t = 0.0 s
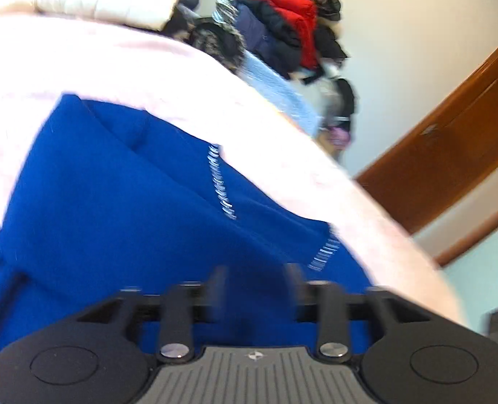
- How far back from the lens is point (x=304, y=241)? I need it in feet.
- 1.0 ft
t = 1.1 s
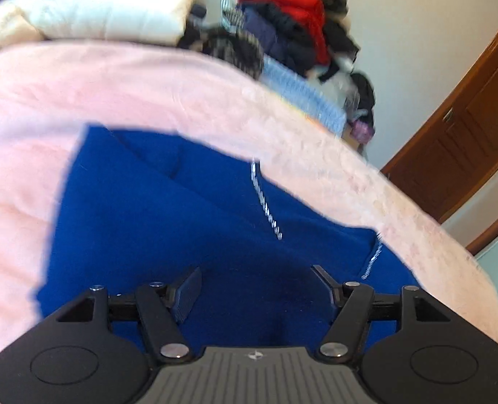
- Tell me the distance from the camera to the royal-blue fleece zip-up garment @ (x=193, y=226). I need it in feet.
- 0.6 ft
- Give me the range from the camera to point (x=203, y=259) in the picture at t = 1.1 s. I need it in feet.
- 0.6 ft
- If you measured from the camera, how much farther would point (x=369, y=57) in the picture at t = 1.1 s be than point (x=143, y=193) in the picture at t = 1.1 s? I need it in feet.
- 5.0 ft
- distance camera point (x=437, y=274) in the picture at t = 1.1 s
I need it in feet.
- 1.3 ft
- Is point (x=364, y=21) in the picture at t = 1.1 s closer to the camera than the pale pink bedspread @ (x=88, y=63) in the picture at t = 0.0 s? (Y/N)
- N
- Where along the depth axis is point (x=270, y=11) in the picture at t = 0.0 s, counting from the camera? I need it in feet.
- 4.0 ft
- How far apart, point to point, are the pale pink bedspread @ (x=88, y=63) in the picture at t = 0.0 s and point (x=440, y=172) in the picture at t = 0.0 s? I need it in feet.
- 8.3 ft
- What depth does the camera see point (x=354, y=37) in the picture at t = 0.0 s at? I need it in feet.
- 5.5 ft
